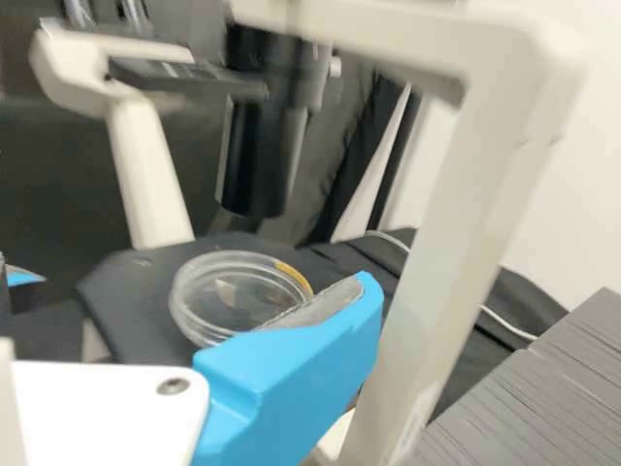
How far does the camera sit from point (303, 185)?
114.4cm
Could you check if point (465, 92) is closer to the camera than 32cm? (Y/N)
Y
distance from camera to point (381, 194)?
101.8cm
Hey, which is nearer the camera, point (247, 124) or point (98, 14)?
Point (247, 124)
